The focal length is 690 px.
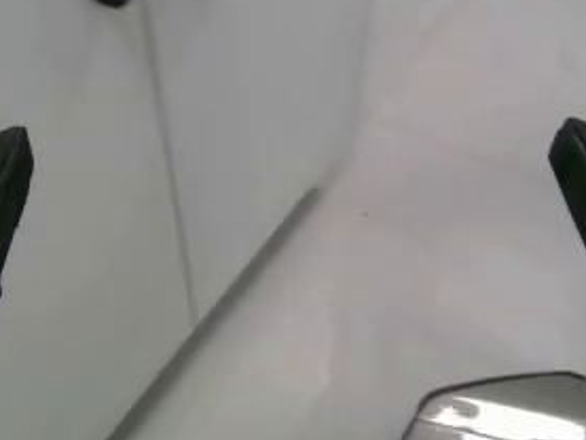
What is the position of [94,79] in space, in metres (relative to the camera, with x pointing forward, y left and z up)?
(0.488, 0.144, 0.102)

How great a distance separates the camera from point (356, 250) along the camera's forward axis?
41.11 inches

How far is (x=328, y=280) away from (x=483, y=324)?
0.22 m

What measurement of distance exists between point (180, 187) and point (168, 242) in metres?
0.06

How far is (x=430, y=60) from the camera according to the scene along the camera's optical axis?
1.31 metres

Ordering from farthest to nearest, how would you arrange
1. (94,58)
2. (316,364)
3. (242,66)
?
(316,364)
(242,66)
(94,58)

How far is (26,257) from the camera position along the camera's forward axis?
497mm

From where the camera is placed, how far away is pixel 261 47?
684 millimetres

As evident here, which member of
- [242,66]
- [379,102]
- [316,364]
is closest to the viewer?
[242,66]

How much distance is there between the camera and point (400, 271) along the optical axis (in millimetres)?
1026

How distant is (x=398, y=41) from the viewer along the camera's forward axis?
1345mm

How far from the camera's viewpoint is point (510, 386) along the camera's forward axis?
68.9cm

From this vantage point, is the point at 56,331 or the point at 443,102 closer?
the point at 56,331

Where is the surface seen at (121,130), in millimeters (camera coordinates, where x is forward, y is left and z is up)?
(540, 137, 72)

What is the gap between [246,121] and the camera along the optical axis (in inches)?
28.11

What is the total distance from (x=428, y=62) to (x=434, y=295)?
50.6cm

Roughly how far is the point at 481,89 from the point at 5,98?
3.275 ft

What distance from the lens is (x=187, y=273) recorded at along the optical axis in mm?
730

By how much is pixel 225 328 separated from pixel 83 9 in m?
0.58

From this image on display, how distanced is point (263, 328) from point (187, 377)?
0.404ft

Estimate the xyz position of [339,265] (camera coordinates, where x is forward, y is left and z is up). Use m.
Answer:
(1.027, -0.065, -0.064)

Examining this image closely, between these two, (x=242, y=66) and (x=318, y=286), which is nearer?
(x=242, y=66)

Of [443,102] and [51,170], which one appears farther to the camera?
[443,102]
